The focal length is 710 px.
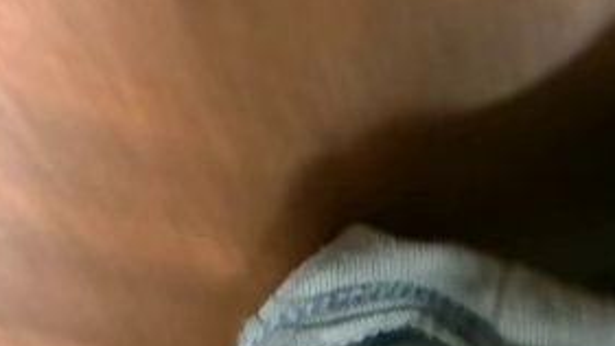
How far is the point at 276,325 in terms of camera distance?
0.091 m

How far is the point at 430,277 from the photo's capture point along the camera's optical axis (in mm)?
90

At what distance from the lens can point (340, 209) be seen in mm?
88

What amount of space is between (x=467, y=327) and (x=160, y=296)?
40 mm

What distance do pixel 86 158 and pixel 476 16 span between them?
1.87 inches

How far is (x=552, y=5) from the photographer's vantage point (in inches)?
3.16

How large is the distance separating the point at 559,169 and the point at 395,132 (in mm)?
22

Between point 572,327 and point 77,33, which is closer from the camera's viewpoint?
point 77,33

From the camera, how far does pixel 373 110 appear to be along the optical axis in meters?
0.083

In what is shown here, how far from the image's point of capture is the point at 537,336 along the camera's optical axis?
0.096 meters

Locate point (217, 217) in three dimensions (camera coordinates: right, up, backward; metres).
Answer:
(-0.011, -0.005, -0.088)

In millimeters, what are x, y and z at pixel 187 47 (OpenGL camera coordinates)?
(-13, 14, -78)

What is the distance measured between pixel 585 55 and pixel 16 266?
0.073 meters

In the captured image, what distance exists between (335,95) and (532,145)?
2.6cm

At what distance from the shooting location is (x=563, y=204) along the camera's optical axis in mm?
92

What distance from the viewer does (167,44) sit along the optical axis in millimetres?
78

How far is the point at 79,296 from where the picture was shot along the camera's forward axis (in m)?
0.090

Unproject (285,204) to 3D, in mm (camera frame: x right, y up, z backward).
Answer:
(-3, -4, -88)

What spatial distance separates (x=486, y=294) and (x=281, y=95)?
3.7 centimetres
